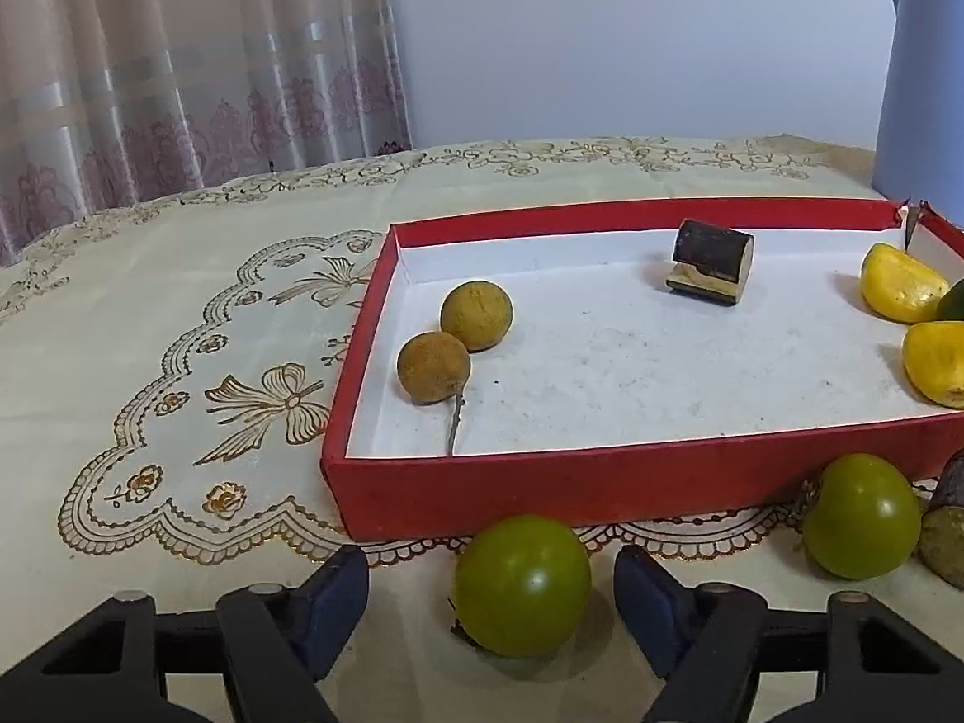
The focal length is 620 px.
If the green fruit at pixel <522, 574> were turned to face away from the blue electric kettle, which way would it face in the image, right or left?
left
Suppose someone exchanges the positions of the blue electric kettle and the green fruit at pixel <522, 574>; where would the blue electric kettle sit relative to the green fruit at pixel <522, 574> in the photo, right or left?
left
In a top-to-bottom list of what's in the photo, would the green fruit at pixel <522, 574> be placed ahead of the blue electric kettle?
no
Discarding the one that sits lower in the picture, which of the blue electric kettle or the green fruit at pixel <522, 574> is kept?
the blue electric kettle
If a cord tied at the lens exactly reached the green fruit at pixel <522, 574>, would it be too short for the blue electric kettle?
yes
